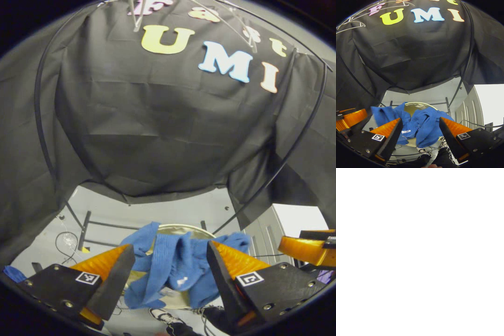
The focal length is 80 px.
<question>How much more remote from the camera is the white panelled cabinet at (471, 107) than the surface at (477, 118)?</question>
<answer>Around 114 mm deeper.</answer>
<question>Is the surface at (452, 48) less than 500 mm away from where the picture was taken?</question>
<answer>No</answer>
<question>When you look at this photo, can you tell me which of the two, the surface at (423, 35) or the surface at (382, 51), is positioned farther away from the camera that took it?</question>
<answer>The farther one is the surface at (382, 51).</answer>
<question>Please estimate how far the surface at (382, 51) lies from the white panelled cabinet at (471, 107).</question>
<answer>Somewhere around 1084 mm.</answer>
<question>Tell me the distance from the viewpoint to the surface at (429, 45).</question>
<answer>736 mm or so.</answer>
